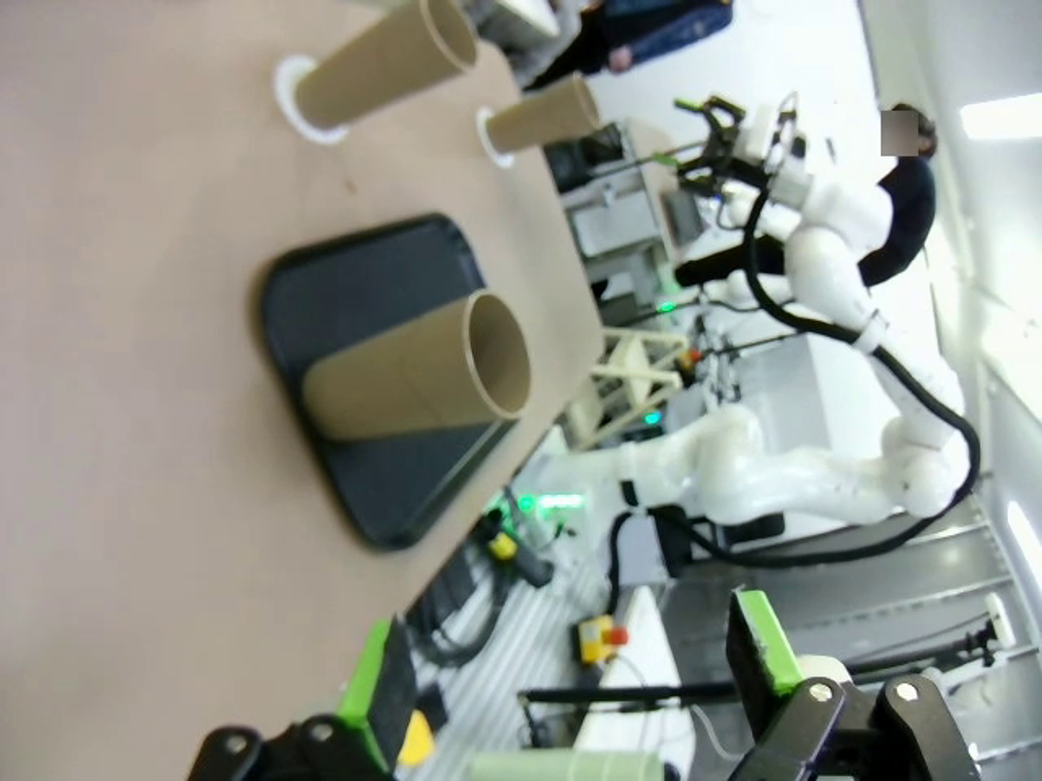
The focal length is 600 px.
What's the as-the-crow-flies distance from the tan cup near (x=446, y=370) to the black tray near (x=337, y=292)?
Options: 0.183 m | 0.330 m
0.183 m
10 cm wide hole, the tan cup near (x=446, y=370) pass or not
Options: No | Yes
Yes
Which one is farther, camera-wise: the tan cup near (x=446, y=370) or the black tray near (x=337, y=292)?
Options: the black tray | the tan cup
the black tray
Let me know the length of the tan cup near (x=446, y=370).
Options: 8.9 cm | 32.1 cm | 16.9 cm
16.9 cm
